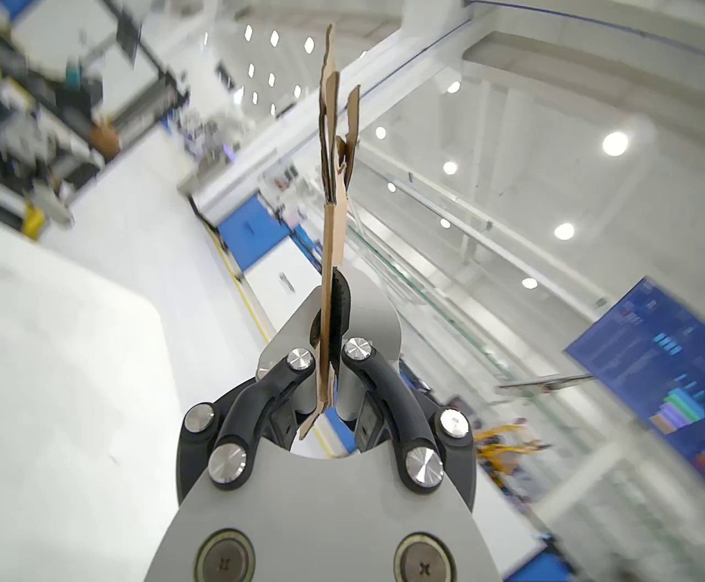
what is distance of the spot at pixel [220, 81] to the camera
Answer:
Approximately 13.9 ft.
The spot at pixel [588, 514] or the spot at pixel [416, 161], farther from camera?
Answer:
The spot at pixel [416, 161].
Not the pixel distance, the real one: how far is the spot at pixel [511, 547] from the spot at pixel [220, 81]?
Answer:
Approximately 22.5 ft.
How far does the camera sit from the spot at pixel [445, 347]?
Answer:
Approximately 12.8 ft.
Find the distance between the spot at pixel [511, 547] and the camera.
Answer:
Approximately 6.3 ft.
